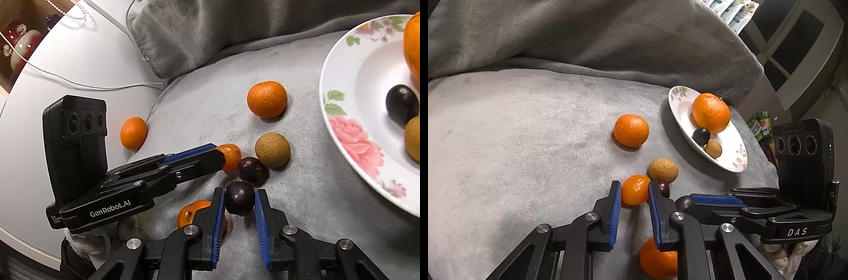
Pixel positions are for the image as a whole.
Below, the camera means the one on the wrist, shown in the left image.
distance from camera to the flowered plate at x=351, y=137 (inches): 4
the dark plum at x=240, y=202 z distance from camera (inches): 5
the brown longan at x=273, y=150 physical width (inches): 1
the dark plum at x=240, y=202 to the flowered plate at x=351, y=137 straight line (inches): 3
